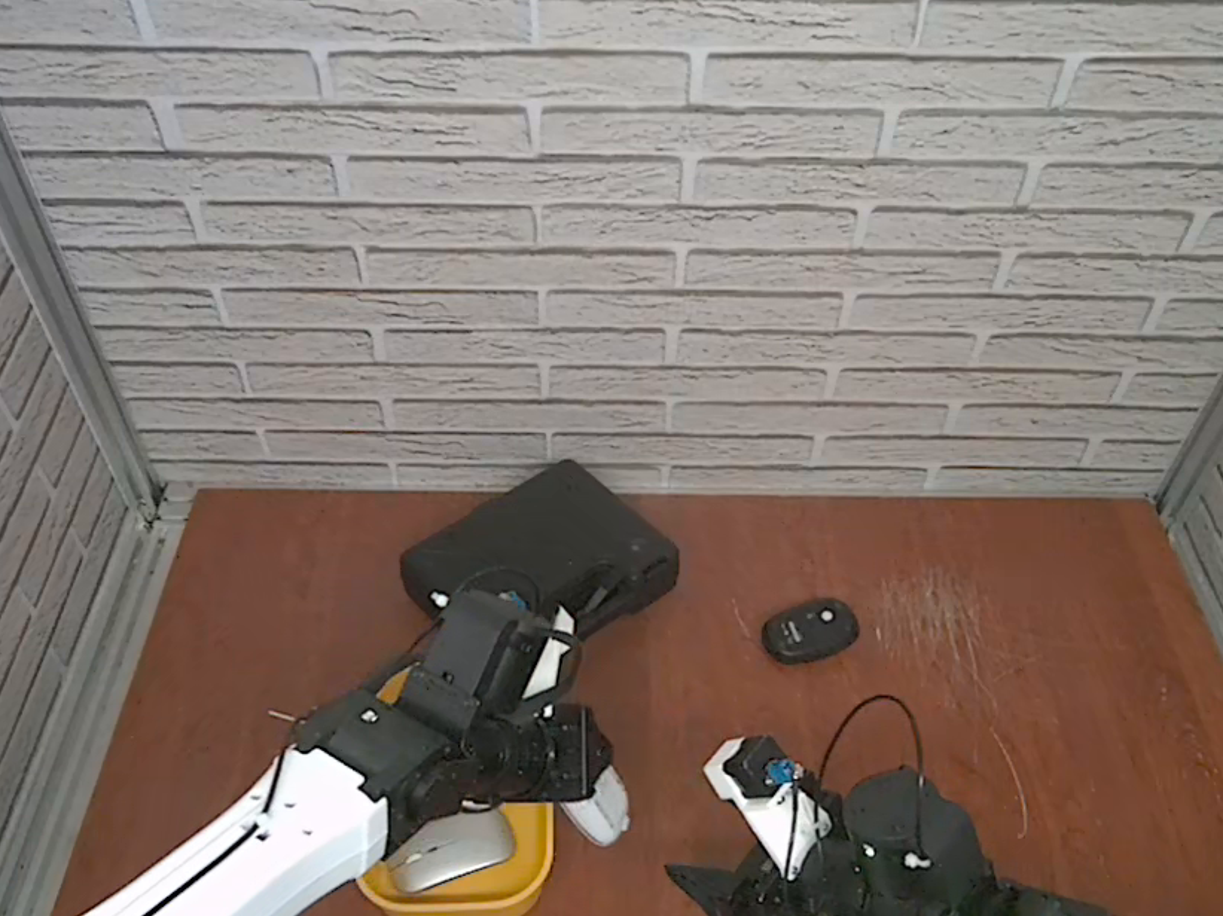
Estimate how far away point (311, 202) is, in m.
0.995
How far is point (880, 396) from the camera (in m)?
1.167
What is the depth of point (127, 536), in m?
1.249
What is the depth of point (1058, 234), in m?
1.016
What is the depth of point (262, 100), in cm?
91.7
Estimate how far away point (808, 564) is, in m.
1.172
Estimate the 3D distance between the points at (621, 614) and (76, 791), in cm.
54.5
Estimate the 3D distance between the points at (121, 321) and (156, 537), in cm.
24.7
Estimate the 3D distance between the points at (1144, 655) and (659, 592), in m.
0.502
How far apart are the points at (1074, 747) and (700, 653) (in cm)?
37.0
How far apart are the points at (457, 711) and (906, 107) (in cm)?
66.8
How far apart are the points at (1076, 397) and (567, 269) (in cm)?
56.7
